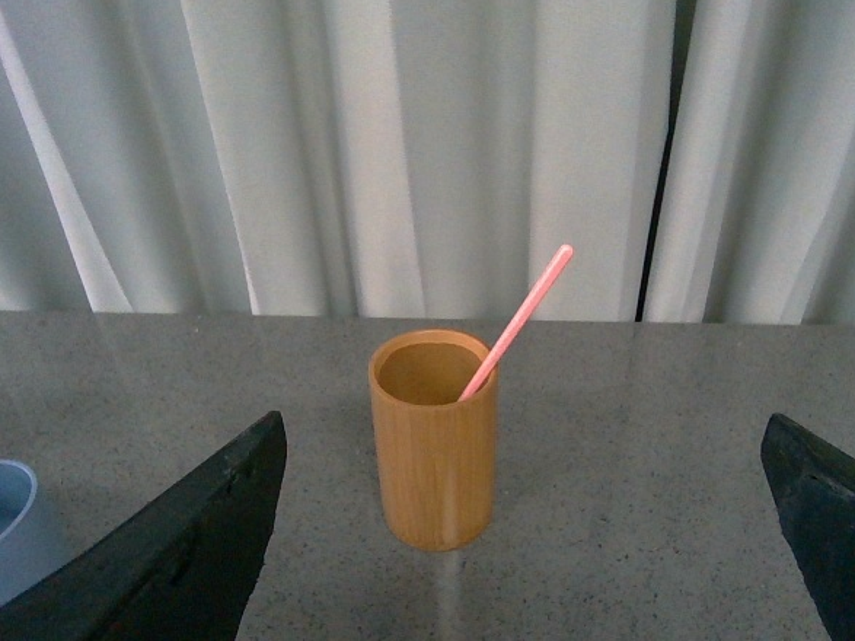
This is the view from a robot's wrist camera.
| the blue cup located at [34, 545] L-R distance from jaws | Left 23.7 cm |
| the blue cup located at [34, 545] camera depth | 30.3 cm |
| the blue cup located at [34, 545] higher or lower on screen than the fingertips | Lower |
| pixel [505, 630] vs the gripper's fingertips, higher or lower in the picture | Lower |
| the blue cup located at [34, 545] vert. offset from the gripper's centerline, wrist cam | Down 19.5 cm |
